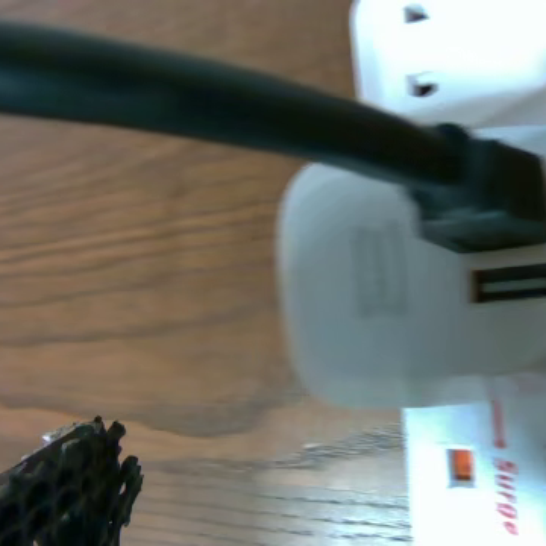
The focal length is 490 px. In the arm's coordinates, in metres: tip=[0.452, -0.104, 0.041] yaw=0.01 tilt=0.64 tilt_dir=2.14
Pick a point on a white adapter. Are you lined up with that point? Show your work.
White adapter: at (414, 316)
Where the gripper would land if it went straight down: (407, 409)
Error right in the image ≈ 0.016 m
Error up in the image ≈ 0.026 m
Image right, in the arm's axes = (cos(yaw), sin(yaw)) = (cos(0.01), sin(0.01)) = (1.000, 0.010)
Image up, in the arm's axes = (-sin(yaw), cos(yaw)) = (-0.010, 1.000)
Move = error right * image right + error up * image up = 0.016 * (1.000, 0.010) + 0.026 * (-0.010, 1.000) = (0.016, 0.026) m
Goal = tip + move = (0.452, -0.104) + (0.016, 0.026) = (0.468, -0.078) m
Length of the move = sqrt(0.016^2 + 0.026^2) = 0.031 m
Lined up (within 0.02 m)? 0.031 >= 0.02, so no
